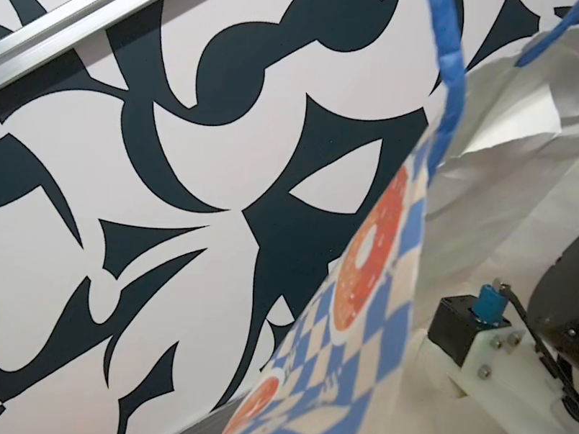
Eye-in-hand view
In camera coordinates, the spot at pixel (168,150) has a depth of 19.5 inches.
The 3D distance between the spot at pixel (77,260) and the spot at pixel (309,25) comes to 13.1 inches.
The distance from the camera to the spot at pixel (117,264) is 20.1 inches.
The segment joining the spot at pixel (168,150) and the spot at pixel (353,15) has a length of 9.1 inches.
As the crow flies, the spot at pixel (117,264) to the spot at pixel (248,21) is 10.7 inches.
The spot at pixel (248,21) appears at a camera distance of 18.9 inches.
